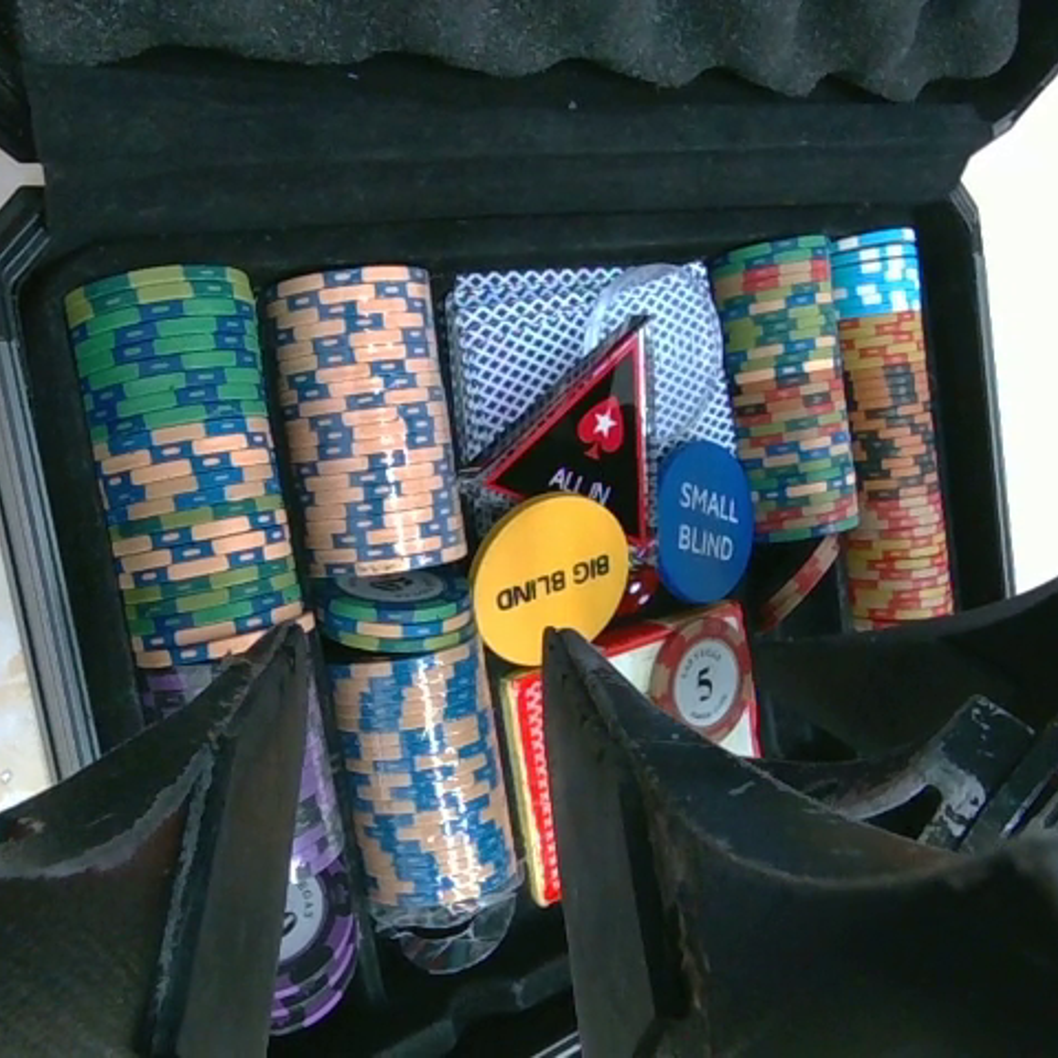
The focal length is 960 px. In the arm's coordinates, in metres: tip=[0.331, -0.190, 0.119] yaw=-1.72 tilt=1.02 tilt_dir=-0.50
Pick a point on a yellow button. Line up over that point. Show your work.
Yellow button: pixel (554, 552)
Going straight down, the gripper lands at: (219, 625)
Offset right in the picture ≈ 0.077 m
Offset up in the picture ≈ 0.019 m
Picture right, in the arm's axes = (cos(yaw), sin(yaw)) = (cos(-1.72), sin(-1.72)) = (-0.149, -0.989)
Picture up, in the arm's axes = (-sin(yaw), cos(yaw)) = (0.989, -0.149)
Move = offset right × picture right + offset up × picture up = 0.077 × (-0.149, -0.989) + 0.019 × (0.989, -0.149) = (0.007, -0.079) m
Goal = tip + move = (0.331, -0.190) + (0.007, -0.079) = (0.338, -0.269) m
Length of the move = √(0.007² + (-0.079)²) = 0.079 m
Lined up already (within 0.02 m)? 0.079 ≥ 0.02, so no
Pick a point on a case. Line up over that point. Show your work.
Case: pixel (254, 164)
Going straight down, the gripper lands at: (219, 625)
Offset right in the picture ≈ -0.016 m, ignoring height (the point only appears right of the landing spot because of the viewpoint)
Offset up in the picture ≈ 0.090 m
Picture right, in the arm's axes = (cos(yaw), sin(yaw)) = (cos(-1.72), sin(-1.72)) = (-0.149, -0.989)
Picture up, in the arm's axes = (-sin(yaw), cos(yaw)) = (0.989, -0.149)
Move = offset right × picture right + offset up × picture up = -0.016 × (-0.149, -0.989) + 0.090 × (0.989, -0.149) = (0.091, 0.002) m
Goal = tip + move = (0.331, -0.190) + (0.091, 0.002) = (0.422, -0.188) m
Length of the move = √(0.091² + 0.002²) = 0.091 m
Lined up already (within 0.02 m)? 0.091 ≥ 0.02, so no
